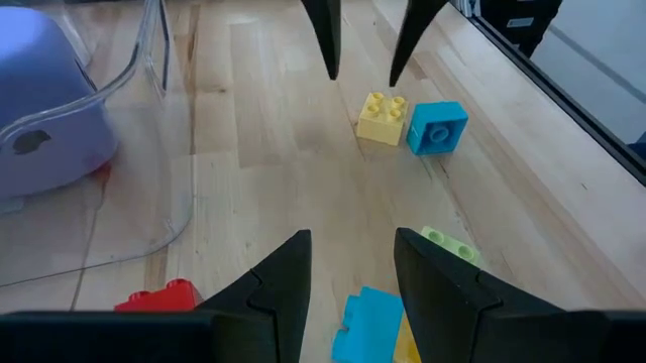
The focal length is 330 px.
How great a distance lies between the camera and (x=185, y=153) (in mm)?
234

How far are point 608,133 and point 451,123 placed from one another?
0.14 meters

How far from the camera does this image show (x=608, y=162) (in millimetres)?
238

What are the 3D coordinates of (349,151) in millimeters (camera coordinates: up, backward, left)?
(24, -240, -18)

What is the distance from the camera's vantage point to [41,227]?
194 millimetres

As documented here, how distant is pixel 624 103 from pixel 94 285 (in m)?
2.17

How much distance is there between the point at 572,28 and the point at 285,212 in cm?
246.7

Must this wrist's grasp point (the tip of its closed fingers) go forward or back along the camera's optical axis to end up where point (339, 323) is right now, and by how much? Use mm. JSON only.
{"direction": "forward", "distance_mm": 55}

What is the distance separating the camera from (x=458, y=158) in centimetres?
23.9

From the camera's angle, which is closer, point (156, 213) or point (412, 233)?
point (412, 233)

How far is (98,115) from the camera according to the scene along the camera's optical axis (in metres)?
0.20

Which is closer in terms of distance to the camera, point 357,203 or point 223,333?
point 223,333

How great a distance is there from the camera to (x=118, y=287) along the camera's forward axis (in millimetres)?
172

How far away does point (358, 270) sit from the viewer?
18.2 cm

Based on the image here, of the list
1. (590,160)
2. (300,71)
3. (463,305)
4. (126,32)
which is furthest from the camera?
(126,32)

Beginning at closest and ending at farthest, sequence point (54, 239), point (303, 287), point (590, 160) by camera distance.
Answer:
point (303, 287) < point (54, 239) < point (590, 160)

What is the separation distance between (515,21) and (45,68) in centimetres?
59.8

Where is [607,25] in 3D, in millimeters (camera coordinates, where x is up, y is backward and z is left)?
(858, -1743, -1515)

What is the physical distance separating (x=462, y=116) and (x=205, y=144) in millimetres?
183

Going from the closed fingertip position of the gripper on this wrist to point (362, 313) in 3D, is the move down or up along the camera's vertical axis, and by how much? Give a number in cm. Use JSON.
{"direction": "down", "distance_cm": 3.5}

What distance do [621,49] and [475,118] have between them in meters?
2.08

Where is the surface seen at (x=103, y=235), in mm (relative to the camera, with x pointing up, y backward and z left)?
(-30, -192, 132)

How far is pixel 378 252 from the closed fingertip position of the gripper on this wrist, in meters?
0.09

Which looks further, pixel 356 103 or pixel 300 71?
pixel 300 71

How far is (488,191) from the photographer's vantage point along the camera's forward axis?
8.66 inches

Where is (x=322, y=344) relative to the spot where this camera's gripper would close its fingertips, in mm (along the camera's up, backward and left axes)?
(-59, -48, 12)

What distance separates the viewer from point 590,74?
1742 mm
